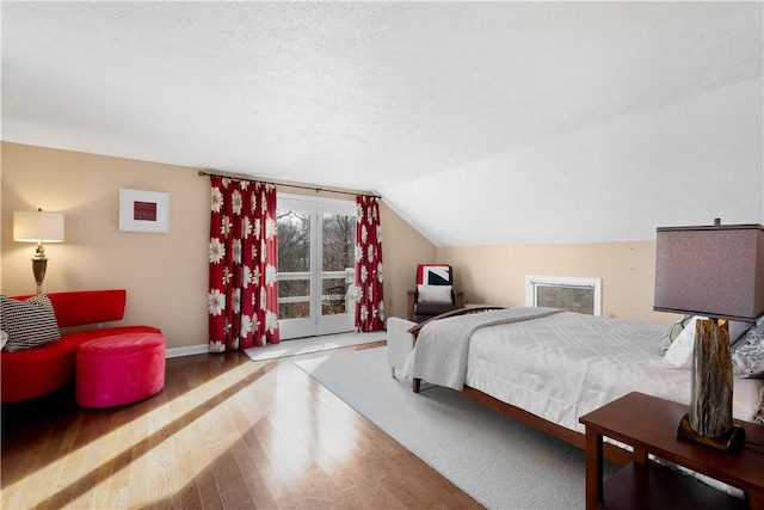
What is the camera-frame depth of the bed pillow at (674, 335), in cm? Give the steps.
Edges: (689, 315), (661, 352)
Real span across the line of sight ≈ 24.9 cm
Apparent span = √((689 − 661)² + (352 − 315)²) = 46 px
Focal length ≈ 360 px
Distance = focal length × real span / apparent span = 360 × 24.9 / 46 = 194.9 cm
